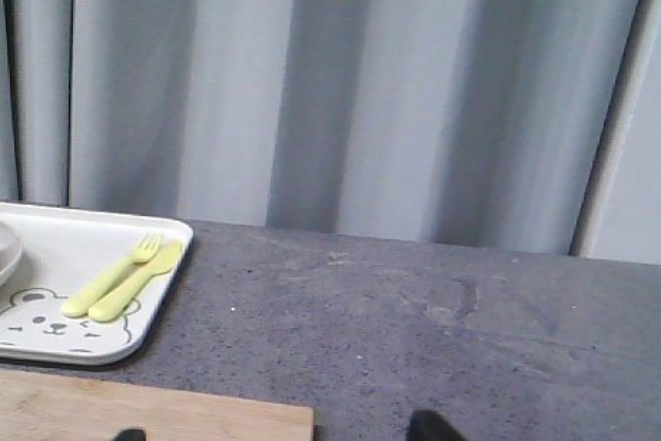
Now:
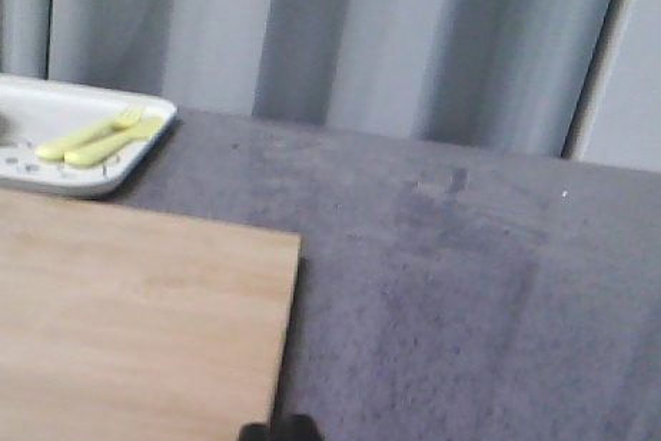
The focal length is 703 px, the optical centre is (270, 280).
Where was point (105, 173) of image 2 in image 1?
[126, 328]
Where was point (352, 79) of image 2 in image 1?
[361, 184]
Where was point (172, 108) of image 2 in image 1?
[188, 229]
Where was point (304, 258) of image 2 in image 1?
[317, 428]
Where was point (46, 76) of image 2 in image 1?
[68, 195]
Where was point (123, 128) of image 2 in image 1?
[143, 262]
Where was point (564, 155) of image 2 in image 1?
[574, 250]
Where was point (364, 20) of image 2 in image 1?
[370, 131]
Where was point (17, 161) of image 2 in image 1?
[44, 320]
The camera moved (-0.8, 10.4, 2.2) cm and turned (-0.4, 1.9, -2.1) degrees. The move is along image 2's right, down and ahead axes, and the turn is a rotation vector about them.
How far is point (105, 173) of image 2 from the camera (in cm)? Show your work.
In image 1: (126, 328)
Lens distortion: small
With the camera's turn undone = (126, 328) rotated by (0.4, -1.9, 2.1) degrees = (100, 318)
Disparity in y = 318 - 173 = 145 px
Pixels from centre = 318 - 280 = 38 px
Depth = (focal length * move down - pixels from centre * move ahead) / disparity = (703 * 10.4 - 38 * 2.2) / 145 = (7311.2 - 83.6) / 145 = 7227.6 / 145 = 49.8 cm
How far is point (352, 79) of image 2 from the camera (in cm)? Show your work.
In image 1: (361, 184)
Lens distortion: small
With the camera's turn undone = (361, 184) rotated by (0.4, -1.9, 2.1) degrees = (341, 182)
Disparity in y = 182 - 79 = 103 px
Pixels from centre = 182 - 280 = -98 px
Depth = (focal length * move down - pixels from centre * move ahead) / disparity = (703 * 10.4 - (-98) * 2.2) / 103 = (7311.2 - (-215.6)) / 103 = 7526.8 / 103 = 73.1 cm
